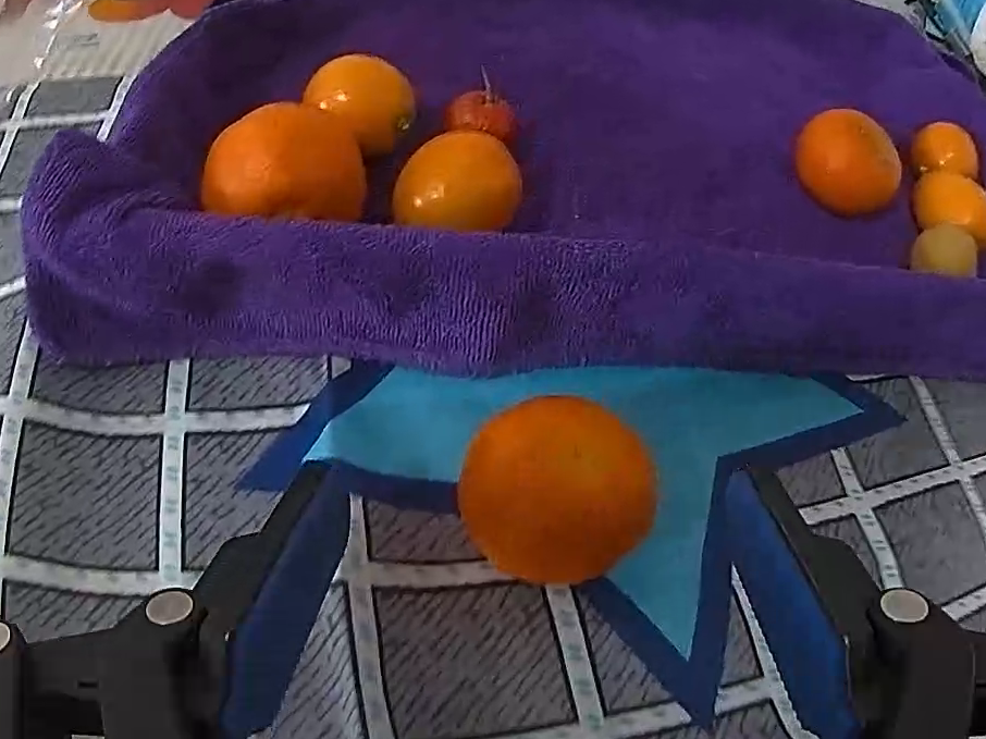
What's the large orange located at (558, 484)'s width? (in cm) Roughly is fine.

4 centimetres.

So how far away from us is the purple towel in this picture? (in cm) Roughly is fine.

26 centimetres.

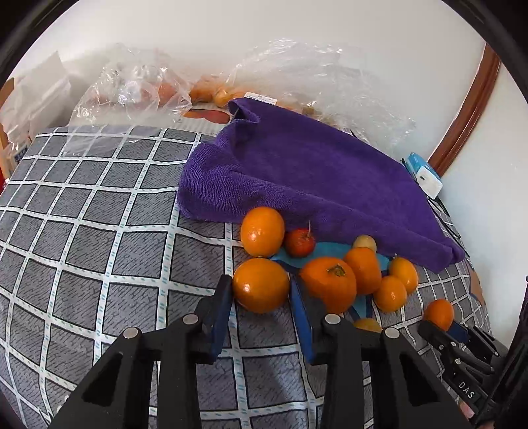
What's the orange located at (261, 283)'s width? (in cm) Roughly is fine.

3 centimetres.

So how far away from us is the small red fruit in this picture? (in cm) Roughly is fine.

15 centimetres.

